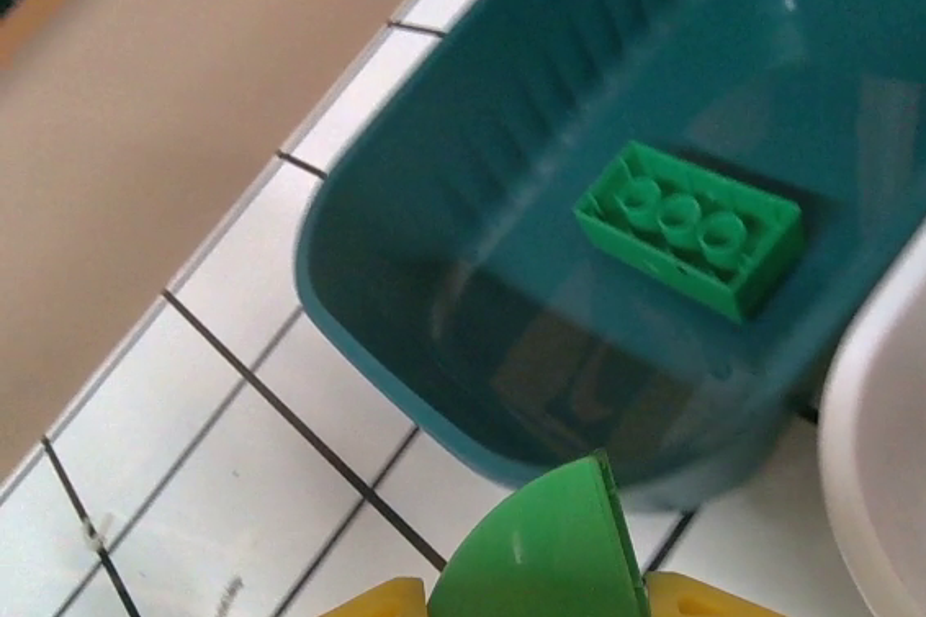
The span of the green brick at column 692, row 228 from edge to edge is 1.4 inches.
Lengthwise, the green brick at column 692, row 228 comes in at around 2.6 inches.
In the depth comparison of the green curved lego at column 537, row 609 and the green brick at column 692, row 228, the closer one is the green curved lego.
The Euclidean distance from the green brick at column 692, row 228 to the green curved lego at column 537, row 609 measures 5.6 inches.
